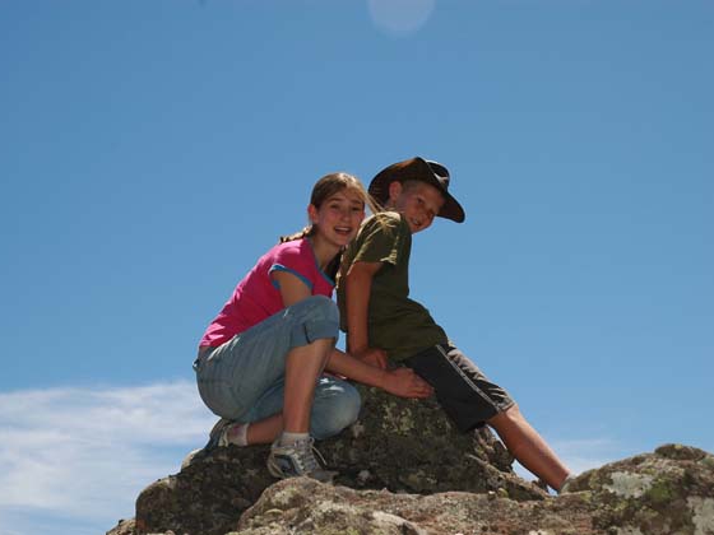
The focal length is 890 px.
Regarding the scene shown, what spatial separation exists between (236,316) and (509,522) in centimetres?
320

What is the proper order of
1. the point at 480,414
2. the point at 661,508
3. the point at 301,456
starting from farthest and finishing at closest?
the point at 480,414
the point at 301,456
the point at 661,508

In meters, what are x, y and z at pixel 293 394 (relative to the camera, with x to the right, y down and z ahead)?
(-0.46, 0.92, 6.47)

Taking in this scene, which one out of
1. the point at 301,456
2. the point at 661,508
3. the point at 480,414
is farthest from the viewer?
the point at 480,414

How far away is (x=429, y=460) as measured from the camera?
743 cm

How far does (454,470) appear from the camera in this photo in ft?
24.2

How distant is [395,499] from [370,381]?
258 centimetres

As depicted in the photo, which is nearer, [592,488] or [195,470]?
[592,488]

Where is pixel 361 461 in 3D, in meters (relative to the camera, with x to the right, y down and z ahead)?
(0.04, 1.60, 7.33)

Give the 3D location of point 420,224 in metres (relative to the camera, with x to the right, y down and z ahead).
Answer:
(0.60, -0.41, 8.50)

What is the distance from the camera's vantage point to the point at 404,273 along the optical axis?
7898mm

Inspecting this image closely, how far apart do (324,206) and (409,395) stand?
179cm

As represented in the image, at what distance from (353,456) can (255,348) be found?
1.40 meters

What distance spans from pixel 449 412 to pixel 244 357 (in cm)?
203

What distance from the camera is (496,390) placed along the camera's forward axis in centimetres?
781

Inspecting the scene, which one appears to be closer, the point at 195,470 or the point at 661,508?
the point at 661,508

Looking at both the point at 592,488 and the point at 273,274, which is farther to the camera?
the point at 273,274

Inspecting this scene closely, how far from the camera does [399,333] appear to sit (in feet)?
25.6

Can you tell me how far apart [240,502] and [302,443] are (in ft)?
2.45

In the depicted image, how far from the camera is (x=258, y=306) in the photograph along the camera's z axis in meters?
7.11

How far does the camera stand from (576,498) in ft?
15.7

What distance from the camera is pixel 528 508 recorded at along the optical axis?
4800 millimetres

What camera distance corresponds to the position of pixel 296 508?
178 inches
